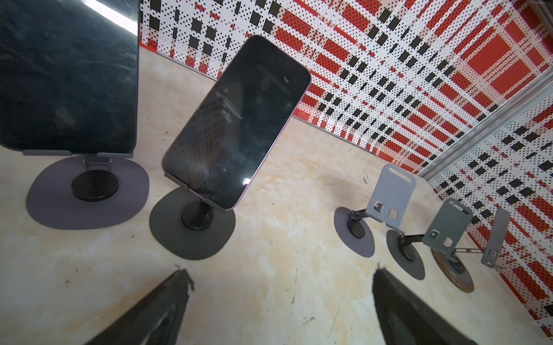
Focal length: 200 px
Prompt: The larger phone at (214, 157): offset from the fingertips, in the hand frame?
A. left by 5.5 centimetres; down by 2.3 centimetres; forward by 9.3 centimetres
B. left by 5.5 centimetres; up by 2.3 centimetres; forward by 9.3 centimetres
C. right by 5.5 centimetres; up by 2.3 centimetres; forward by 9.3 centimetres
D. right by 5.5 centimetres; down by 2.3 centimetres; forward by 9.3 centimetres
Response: B.

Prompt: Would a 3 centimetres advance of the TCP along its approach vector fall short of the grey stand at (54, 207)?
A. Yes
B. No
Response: A.

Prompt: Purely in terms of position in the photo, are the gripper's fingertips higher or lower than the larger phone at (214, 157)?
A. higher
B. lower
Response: B.

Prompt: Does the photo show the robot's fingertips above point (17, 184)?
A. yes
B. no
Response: B.

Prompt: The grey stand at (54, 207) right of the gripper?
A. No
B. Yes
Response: A.

